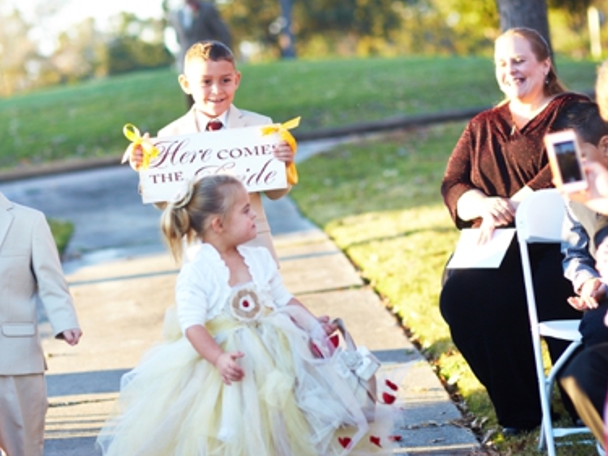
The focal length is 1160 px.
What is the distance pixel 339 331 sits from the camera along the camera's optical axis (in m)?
4.84

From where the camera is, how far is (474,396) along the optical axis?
612 centimetres

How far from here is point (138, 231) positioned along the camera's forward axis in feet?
42.6

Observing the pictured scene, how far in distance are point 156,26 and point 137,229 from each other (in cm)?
5542

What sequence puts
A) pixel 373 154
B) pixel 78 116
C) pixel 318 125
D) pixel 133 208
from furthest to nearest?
pixel 78 116
pixel 318 125
pixel 373 154
pixel 133 208

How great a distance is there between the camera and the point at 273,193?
5.64 meters

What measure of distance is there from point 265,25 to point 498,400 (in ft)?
174

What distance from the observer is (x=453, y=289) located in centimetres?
566

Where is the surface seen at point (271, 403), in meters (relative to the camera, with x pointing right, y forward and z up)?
(-0.12, 4.30, -0.65)

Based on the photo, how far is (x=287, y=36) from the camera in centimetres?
4885

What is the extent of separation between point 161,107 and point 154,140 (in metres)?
18.7

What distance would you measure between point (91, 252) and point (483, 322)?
6.98m

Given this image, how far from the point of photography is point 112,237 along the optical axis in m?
12.7

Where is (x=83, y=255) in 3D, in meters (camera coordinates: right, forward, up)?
(-2.25, 11.70, -0.28)

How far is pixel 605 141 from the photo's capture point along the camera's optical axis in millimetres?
5058

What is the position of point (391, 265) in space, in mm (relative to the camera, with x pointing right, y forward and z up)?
(716, 9576, -307)

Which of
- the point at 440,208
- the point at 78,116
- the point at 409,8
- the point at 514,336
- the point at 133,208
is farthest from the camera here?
the point at 409,8

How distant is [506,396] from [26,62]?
68060mm

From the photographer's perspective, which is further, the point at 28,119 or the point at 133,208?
the point at 28,119

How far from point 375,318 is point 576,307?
300 cm

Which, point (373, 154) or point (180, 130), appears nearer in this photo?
point (180, 130)

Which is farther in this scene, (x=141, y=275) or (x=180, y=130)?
(x=141, y=275)

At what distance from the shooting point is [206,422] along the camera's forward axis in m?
4.32
